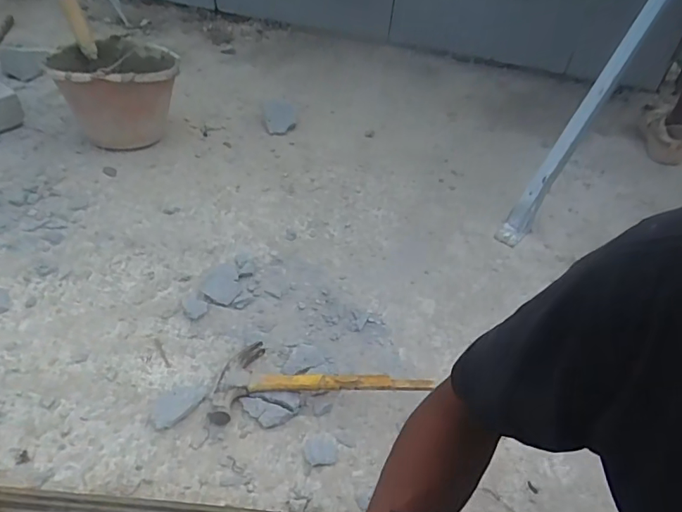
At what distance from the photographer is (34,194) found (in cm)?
100.4

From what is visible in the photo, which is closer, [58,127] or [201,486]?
[201,486]

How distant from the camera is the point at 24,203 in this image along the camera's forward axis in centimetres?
98.5

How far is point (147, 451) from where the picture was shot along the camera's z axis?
0.65m

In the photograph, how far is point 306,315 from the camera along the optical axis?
2.740 feet

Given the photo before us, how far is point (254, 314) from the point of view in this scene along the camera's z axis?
0.83 m

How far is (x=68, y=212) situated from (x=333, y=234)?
20.44 inches

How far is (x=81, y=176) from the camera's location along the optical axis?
106.0cm

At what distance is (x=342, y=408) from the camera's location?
71.4 centimetres

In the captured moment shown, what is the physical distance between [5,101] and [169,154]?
394 millimetres

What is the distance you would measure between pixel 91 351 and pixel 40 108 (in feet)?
2.89

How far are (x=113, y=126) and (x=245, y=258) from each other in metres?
0.47

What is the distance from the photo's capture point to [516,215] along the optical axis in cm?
107.6

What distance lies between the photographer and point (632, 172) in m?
1.32

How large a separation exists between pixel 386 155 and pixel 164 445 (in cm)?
84.2

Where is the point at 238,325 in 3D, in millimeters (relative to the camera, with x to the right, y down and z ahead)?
(-166, 113, 811)

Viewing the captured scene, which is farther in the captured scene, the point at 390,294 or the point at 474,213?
the point at 474,213

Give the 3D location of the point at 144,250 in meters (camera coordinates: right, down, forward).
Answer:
(-0.360, -0.011, 0.923)

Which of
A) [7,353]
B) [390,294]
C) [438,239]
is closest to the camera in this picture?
[7,353]

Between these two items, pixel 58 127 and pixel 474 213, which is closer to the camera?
pixel 474 213

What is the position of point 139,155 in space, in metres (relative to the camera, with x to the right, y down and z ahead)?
(-0.460, -0.230, 1.149)

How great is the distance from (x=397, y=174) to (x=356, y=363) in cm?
54.9

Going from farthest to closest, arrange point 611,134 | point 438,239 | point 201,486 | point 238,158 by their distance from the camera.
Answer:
point 611,134
point 238,158
point 438,239
point 201,486
